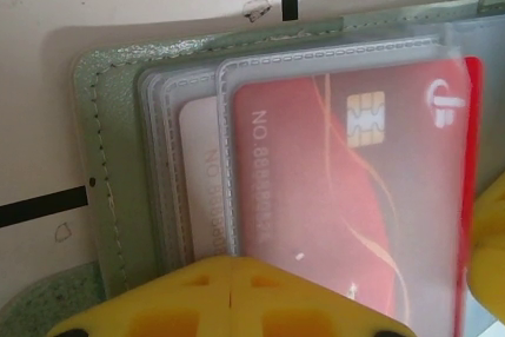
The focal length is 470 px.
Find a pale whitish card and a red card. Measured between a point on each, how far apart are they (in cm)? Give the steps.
Pale whitish card: pixel (199, 177), depth ≈ 8.6 cm
Red card: pixel (367, 190), depth ≈ 9.4 cm
Offset in the image plane ≈ 3.4 cm
Depth offset = 9.4 − 8.6 = 0.8 cm
Straight-line distance = √(offset in the image plane² + depth offset²) = √(3.4² + 0.8²) = 3.5 cm
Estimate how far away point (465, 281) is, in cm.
11.3
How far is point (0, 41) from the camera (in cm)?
7.4
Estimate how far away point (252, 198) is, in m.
0.087
